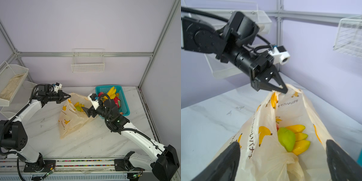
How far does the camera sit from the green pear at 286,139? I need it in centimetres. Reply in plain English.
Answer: I'd estimate 32.1 cm.
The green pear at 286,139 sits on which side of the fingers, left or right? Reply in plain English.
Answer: My answer: right.
